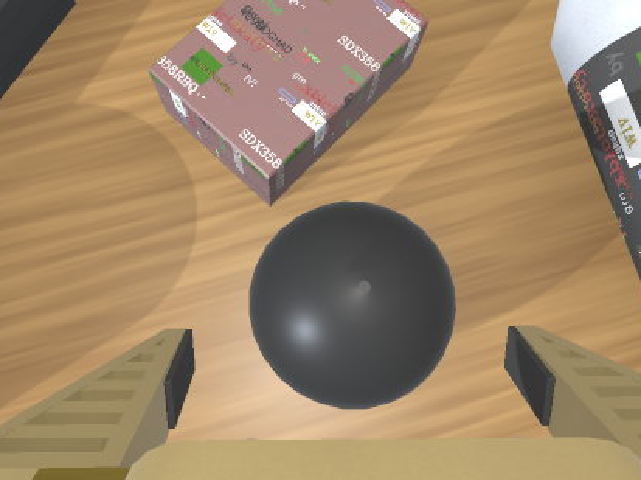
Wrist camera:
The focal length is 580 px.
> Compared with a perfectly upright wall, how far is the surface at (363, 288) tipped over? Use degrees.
89
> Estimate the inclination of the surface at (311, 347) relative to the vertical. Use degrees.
51
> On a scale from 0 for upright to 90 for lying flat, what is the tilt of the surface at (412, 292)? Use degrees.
67
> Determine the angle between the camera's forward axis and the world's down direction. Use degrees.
14
